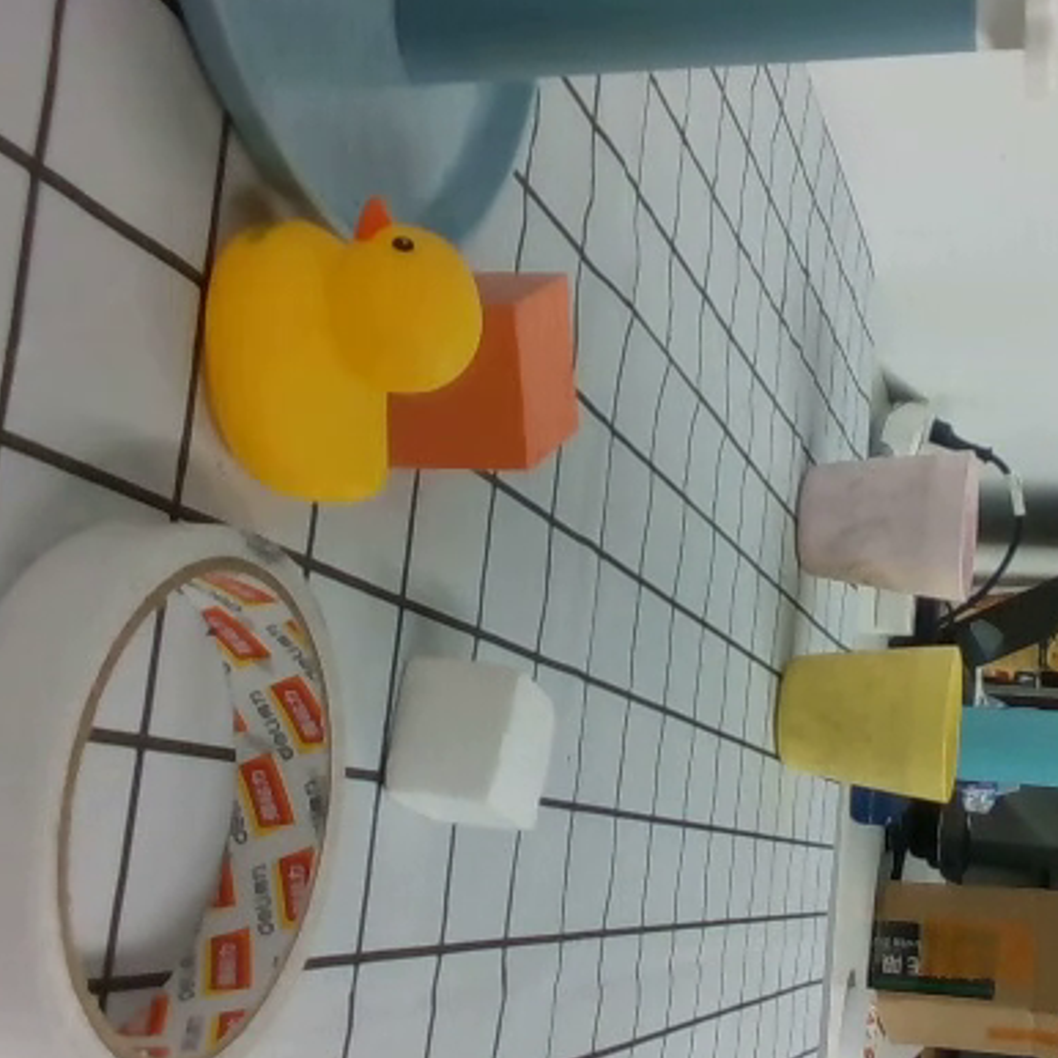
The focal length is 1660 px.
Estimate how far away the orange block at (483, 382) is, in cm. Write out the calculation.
Real span ≈ 4.2 cm
Edges: (483, 275), (483, 467)
Span in pixels = 467 − 275 = 192 px
Depth = focal length × real span ÷ span in pixels = 1660 × 4.2 ÷ 192 = 36.3 cm
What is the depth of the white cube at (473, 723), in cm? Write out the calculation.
Real span ≈ 3.7 cm
Edges: (460, 823), (481, 663)
Span in pixels = √((481 − 460)² + (823 − 663)²) = 161 px
Depth = focal length × real span ÷ span in pixels = 1660 × 3.7 ÷ 161 = 38.1 cm
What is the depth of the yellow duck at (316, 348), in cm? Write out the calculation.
Real span ≈ 5.1 cm
Edges: (239, 458), (403, 225)
Span in pixels = √((403 − 239)² + (458 − 225)²) = 285 px
Depth = focal length × real span ÷ span in pixels = 1660 × 5.1 ÷ 285 = 29.7 cm
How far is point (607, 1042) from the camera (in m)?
0.560
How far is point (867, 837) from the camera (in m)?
1.305
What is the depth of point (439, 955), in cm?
41.5
